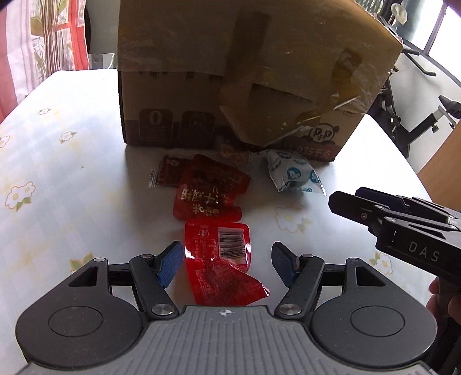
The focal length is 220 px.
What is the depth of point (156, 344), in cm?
4.4
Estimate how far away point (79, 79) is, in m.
0.322
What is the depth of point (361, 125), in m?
0.448
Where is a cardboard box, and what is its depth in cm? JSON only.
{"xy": [292, 74], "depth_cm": 17.4}
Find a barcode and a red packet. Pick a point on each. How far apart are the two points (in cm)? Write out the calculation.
Barcode: pixel (232, 250), depth ~ 17.5 cm
Red packet: pixel (218, 250), depth ~ 17.2 cm
Gap across the image ~ 1.2 cm
Depth gap = 17.5 - 17.2 = 0.3 cm
Straight-line distance = sqrt(gap across the image**2 + depth gap**2) = sqrt(1.2**2 + 0.3**2) = 1.2 cm
